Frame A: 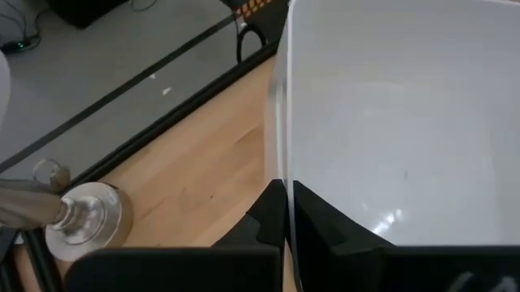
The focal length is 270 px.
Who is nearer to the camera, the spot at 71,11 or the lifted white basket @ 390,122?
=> the lifted white basket @ 390,122
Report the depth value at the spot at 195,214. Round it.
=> 17 inches
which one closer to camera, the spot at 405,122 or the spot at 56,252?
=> the spot at 405,122
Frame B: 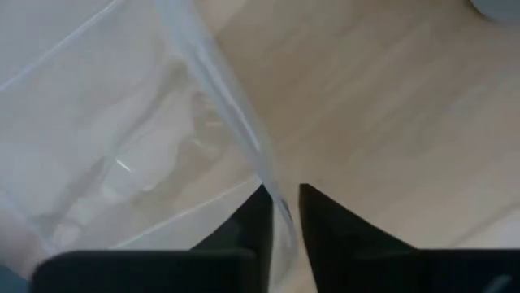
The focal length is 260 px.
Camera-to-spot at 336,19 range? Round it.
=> 5 inches
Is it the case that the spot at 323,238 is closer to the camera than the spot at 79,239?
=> yes
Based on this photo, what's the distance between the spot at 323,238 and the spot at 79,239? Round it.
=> 8 inches
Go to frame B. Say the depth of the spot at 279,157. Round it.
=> 6 inches
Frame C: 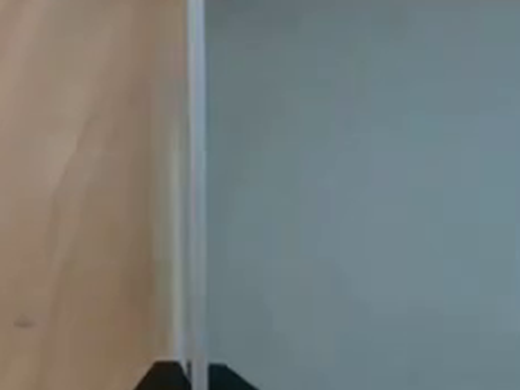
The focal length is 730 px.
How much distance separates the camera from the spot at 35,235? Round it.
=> 7 inches
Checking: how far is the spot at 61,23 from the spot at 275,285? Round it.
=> 3 inches
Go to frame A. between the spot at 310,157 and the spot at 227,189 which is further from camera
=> the spot at 227,189
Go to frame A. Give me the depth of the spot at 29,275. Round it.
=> 16 inches
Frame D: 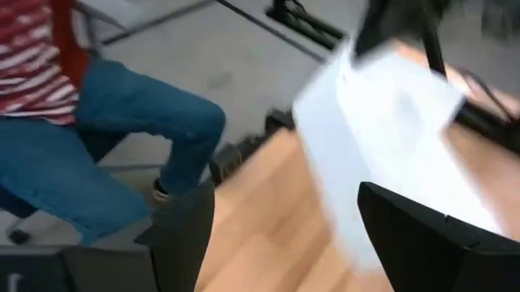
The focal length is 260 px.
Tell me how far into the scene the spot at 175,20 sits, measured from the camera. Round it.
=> 80 inches
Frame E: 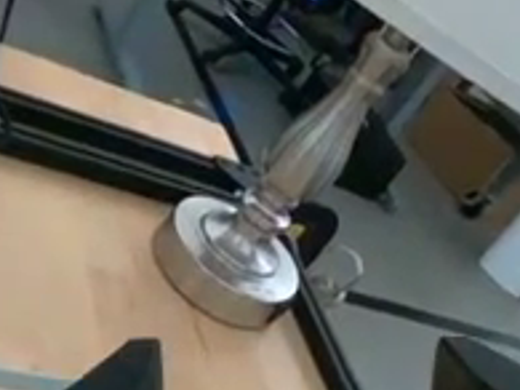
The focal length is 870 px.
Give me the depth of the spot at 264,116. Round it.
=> 133 inches
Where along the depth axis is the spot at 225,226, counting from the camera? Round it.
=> 28 inches
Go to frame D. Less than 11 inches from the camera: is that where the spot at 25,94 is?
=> no
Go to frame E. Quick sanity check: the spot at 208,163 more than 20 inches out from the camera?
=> yes
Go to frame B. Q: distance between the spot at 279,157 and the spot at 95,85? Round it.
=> 5 inches
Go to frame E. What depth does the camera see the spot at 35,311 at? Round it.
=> 22 inches
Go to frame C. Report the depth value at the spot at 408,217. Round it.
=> 8 inches
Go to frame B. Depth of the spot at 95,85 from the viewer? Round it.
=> 6 inches
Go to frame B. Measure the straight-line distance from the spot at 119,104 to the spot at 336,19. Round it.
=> 5 inches
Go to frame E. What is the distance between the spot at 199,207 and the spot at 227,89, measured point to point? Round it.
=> 106 inches
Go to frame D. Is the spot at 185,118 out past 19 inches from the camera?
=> yes
